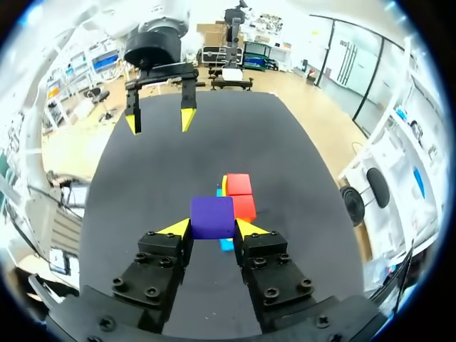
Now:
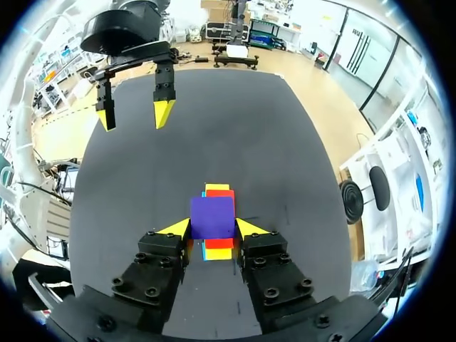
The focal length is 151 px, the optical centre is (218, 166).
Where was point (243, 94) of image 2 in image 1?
[242, 112]
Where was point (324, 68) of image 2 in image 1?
[316, 84]
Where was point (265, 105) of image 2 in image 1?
[262, 120]
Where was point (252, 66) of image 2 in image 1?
[247, 88]
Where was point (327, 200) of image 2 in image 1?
[326, 196]
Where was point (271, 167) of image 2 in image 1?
[272, 171]
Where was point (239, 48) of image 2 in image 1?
[234, 71]
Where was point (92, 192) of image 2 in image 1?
[105, 198]
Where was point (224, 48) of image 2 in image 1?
[220, 72]
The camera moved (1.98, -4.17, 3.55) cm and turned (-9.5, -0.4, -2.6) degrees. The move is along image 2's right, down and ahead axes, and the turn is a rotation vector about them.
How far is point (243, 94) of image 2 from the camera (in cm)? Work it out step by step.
Match in image 1: (242, 112)
Lens distortion: too large to triangulate
Depth by eye ≈ 42.2 cm
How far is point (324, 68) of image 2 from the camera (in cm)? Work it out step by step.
Match in image 1: (316, 84)
Lens distortion: too large to triangulate
Depth by eye ≈ 265.1 cm
